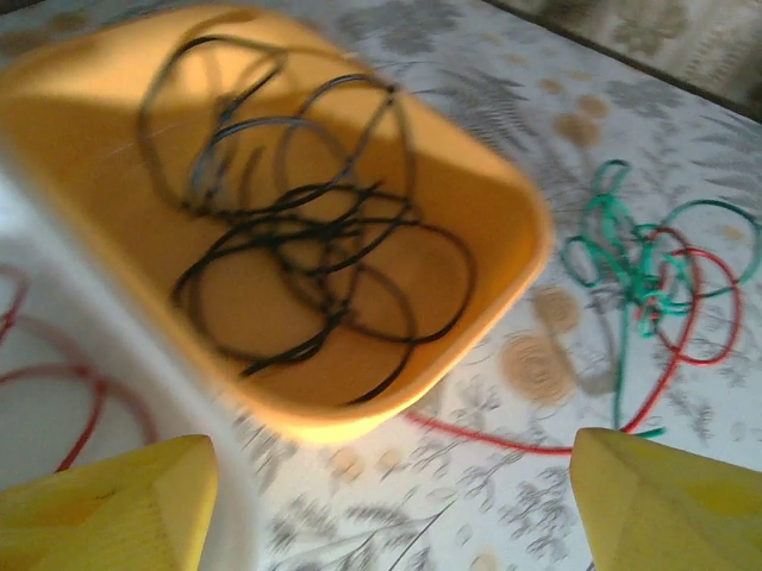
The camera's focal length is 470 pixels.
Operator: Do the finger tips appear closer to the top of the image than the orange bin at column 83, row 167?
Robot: No
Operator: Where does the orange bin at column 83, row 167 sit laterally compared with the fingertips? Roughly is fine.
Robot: Left 167 millimeters
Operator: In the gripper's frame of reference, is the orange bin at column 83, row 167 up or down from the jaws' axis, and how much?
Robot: Up 21 millimeters
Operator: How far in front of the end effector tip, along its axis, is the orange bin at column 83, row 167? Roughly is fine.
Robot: 183 millimeters
